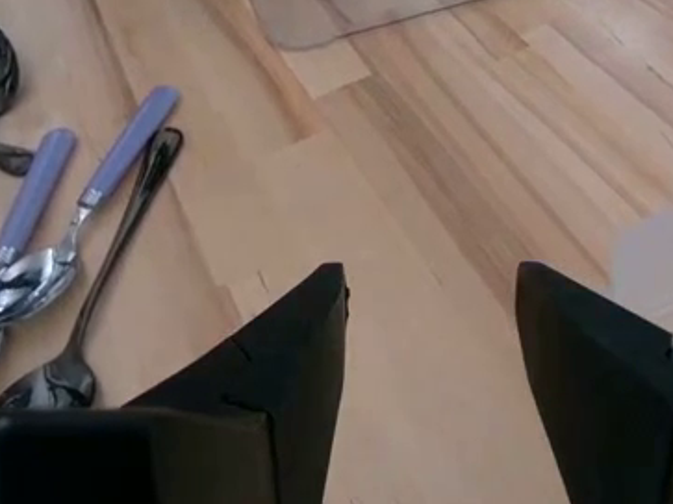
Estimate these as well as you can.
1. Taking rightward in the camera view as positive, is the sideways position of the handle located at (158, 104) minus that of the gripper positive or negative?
Negative.
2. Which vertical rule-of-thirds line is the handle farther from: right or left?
Right.
